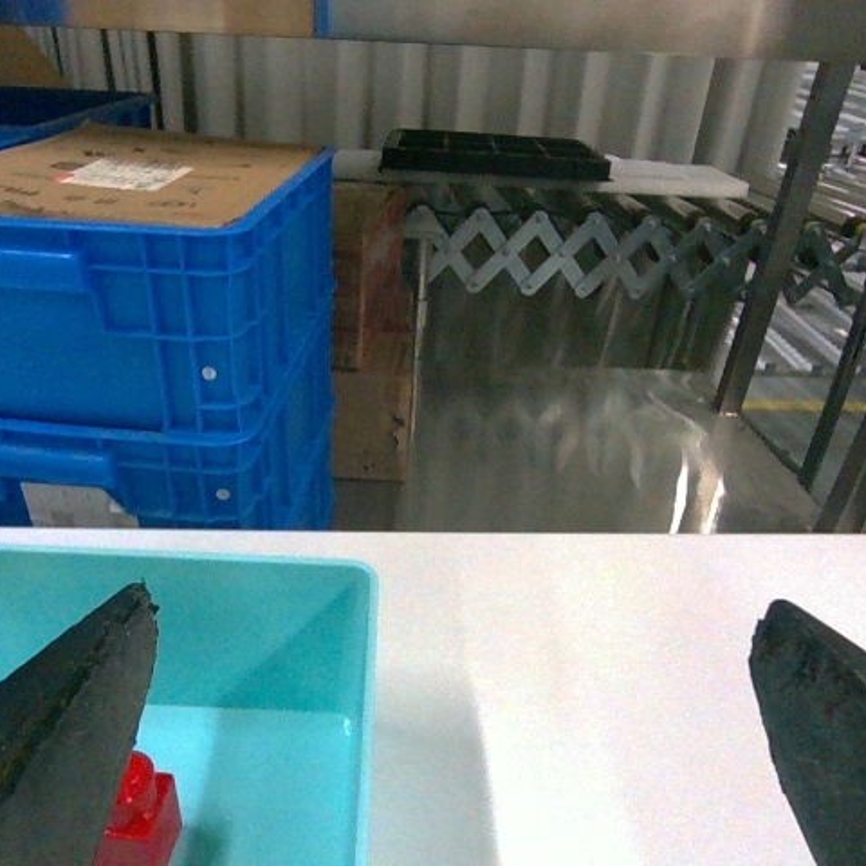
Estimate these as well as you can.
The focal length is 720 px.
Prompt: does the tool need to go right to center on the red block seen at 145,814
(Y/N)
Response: N

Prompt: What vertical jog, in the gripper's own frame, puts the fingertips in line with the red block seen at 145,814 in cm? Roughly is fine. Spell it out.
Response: twenty-one centimetres down

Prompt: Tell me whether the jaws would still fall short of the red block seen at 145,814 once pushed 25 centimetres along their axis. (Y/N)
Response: N

